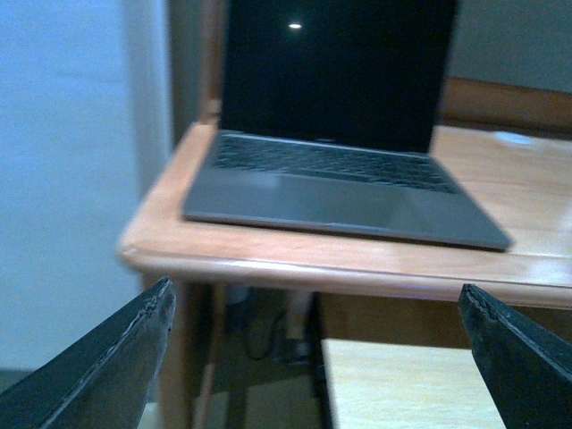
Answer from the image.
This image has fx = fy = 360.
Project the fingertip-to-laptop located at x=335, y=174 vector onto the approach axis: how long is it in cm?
29.8cm

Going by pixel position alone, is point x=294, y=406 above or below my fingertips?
below

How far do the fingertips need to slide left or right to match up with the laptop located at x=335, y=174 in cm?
4.8cm to the right

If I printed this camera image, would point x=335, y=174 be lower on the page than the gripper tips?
no

